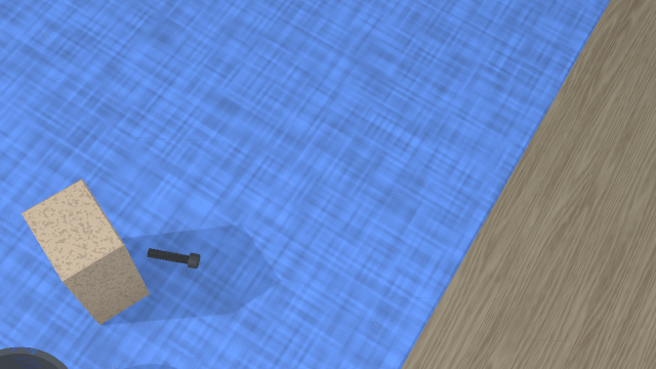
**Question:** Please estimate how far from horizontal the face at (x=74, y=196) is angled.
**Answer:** roughly 0 degrees

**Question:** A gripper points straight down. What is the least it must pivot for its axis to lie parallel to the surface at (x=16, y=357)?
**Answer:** roughly 9 degrees

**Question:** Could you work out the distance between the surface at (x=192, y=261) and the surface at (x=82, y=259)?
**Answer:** roughly 4.0 in

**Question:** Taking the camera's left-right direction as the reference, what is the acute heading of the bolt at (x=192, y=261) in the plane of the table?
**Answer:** roughly 9 degrees

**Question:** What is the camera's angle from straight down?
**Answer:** roughly 23 degrees

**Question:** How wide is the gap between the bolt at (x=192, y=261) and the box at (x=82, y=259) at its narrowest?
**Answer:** roughly 0.4 in

